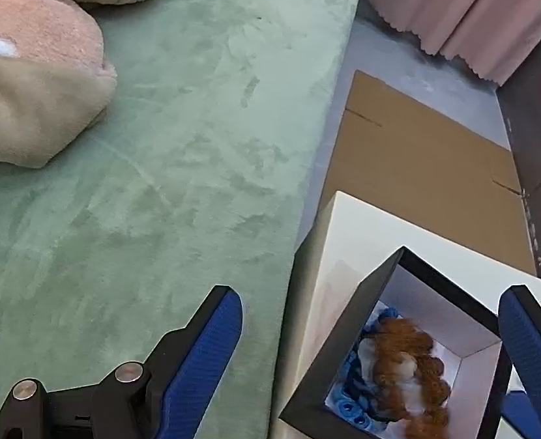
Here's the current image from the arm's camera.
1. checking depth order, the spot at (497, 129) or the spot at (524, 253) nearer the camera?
spot at (524, 253)
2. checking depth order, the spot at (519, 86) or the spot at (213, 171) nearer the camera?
spot at (213, 171)
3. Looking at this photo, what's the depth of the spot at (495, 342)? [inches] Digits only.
9.2
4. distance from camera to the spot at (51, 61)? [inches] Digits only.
8.7
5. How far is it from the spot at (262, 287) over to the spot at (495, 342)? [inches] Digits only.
6.4
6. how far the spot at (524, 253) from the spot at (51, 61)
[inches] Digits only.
47.2
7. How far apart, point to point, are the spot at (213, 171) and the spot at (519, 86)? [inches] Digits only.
62.2
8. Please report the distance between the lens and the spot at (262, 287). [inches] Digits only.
10.3
